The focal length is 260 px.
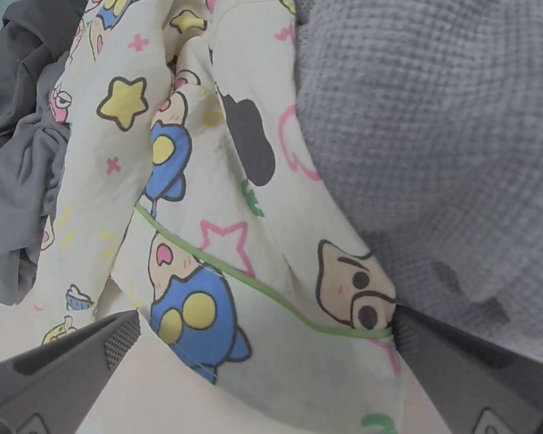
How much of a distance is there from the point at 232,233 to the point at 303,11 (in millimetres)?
87

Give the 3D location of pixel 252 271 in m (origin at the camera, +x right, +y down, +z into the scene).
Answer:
(-0.006, 0.018, 0.083)

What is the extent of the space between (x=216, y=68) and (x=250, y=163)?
4.3 cm

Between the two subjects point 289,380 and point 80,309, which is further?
point 80,309

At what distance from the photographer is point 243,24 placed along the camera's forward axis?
3.14 inches

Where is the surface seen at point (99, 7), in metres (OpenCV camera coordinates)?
(-0.100, -0.119, 0.099)

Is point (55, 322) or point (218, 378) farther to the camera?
point (55, 322)

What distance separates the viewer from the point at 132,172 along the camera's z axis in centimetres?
9.9

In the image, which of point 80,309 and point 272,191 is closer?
point 272,191

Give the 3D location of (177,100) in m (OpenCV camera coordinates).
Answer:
(-0.039, -0.048, 0.095)

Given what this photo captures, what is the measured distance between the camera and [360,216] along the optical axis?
0.072 m

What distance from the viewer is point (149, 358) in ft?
0.356

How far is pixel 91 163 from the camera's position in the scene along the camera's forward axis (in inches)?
3.49

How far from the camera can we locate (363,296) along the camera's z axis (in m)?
0.083

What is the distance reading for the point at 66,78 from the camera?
13.9cm

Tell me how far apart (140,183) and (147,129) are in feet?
0.077

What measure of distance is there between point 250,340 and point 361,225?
49 mm

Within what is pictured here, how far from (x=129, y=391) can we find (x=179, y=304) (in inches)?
2.72

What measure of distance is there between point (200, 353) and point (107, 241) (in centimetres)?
6.5

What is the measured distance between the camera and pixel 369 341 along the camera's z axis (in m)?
0.085

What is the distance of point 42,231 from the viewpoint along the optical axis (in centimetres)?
13.5
